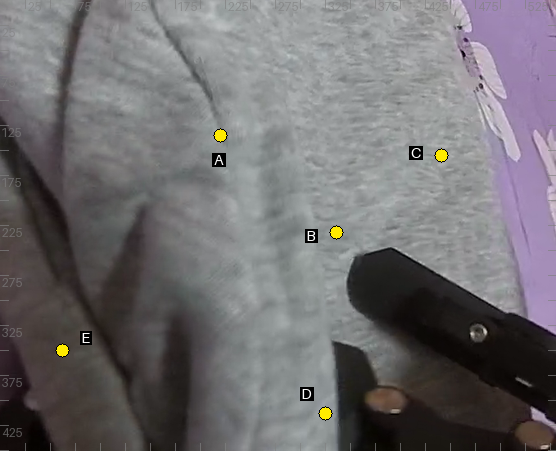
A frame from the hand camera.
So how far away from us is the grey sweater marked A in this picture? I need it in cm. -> ~8.0 cm
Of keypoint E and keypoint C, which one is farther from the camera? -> keypoint C
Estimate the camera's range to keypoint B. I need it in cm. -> ~13.9 cm
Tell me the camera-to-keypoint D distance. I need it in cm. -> ~7.5 cm
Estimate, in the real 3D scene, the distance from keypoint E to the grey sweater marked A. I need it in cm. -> ~4.4 cm
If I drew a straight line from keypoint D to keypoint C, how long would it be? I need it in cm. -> ~11.1 cm
